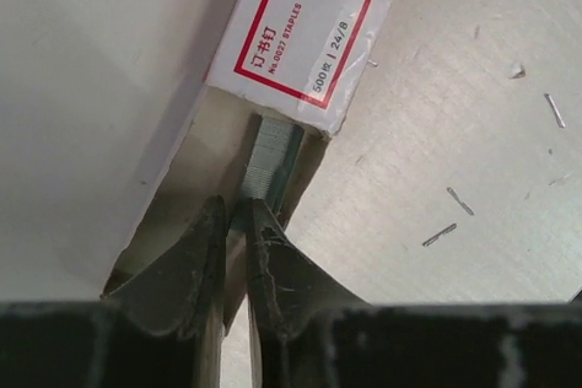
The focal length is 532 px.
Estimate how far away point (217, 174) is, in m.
0.15
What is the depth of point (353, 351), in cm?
3.2
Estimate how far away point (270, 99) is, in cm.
13.7
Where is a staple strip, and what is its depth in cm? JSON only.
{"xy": [275, 150], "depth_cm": 14.9}
